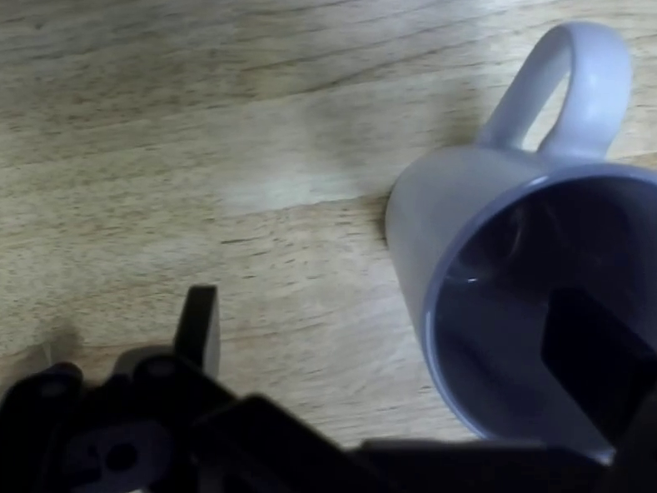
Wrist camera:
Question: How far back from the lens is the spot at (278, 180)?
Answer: 28.2cm

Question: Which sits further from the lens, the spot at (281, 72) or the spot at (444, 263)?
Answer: The spot at (281, 72)

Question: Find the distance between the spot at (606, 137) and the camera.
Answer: 17.9cm

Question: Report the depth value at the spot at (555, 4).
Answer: 26.8cm

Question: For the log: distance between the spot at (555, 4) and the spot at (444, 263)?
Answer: 16.4cm

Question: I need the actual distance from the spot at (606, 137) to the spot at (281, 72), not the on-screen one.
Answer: 14.2cm

